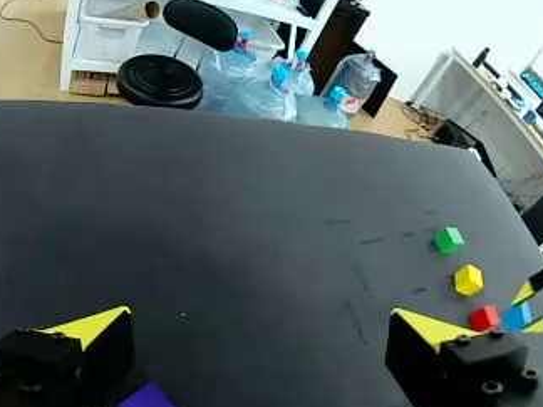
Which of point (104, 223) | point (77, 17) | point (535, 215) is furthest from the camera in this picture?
point (535, 215)

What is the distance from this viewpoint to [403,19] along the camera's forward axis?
2.18 m

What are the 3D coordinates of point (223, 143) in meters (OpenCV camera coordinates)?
(-0.060, -0.075, 0.435)

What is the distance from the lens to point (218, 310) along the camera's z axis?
0.30 metres

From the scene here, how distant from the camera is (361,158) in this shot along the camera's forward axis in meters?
0.56

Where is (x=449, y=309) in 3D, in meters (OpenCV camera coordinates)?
(0.243, 0.146, 0.422)

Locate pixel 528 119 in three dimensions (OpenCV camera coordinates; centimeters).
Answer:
(188.5, -57.9, 202.0)

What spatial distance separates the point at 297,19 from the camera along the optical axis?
59.16 inches

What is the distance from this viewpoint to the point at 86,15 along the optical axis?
1151 millimetres

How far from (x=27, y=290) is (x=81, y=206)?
98 millimetres

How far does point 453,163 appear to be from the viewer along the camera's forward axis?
0.74 m

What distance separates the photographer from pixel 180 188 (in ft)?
1.19

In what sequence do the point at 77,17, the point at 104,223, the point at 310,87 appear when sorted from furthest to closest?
the point at 310,87, the point at 77,17, the point at 104,223

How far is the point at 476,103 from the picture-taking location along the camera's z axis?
2.77m

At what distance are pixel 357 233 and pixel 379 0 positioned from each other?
7.309ft

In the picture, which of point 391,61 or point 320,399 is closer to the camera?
point 320,399

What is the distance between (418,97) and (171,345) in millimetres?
3050

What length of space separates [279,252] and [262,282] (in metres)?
0.04

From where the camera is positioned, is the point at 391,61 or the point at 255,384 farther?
the point at 391,61

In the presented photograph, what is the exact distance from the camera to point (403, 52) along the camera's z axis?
2.43 metres

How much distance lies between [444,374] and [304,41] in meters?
1.78

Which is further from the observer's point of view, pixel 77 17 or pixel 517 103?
pixel 517 103

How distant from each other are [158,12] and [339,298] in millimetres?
1323
